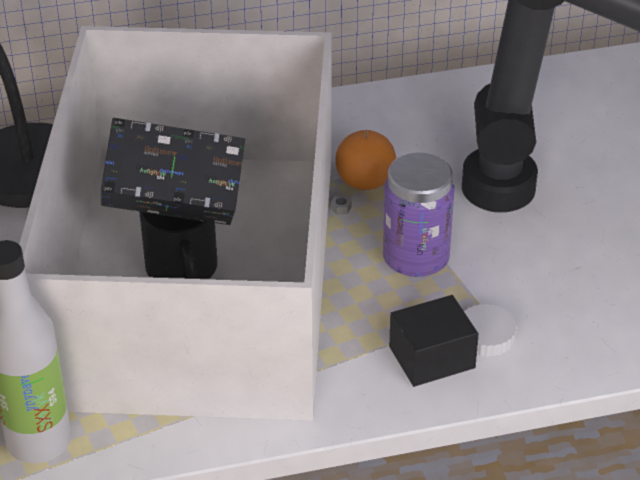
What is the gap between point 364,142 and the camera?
65.76 inches

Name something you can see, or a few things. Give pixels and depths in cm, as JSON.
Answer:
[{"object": "bottle", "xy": [28, 368], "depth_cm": 134.4}, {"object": "nut", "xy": [341, 204], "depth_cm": 168.7}]

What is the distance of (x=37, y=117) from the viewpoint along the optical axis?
6.414ft

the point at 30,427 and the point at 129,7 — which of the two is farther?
the point at 129,7

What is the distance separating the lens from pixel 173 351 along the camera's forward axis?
4.623 feet

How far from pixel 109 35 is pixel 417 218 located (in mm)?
379

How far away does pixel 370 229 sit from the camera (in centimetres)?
165.8

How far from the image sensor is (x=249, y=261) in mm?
1618

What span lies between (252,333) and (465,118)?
51.7cm

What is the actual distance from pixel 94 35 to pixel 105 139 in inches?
5.42

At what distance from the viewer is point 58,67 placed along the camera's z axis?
1914 millimetres

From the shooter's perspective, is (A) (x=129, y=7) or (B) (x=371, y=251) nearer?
(B) (x=371, y=251)

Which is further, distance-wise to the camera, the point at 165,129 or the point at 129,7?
the point at 129,7

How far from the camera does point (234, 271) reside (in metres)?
1.607

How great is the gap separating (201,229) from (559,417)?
0.390 metres

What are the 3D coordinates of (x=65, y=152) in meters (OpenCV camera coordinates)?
(-0.249, -0.086, 1.546)

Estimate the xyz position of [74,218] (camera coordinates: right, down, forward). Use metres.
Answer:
(-0.249, -0.022, 1.602)

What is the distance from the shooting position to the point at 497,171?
1.657 metres
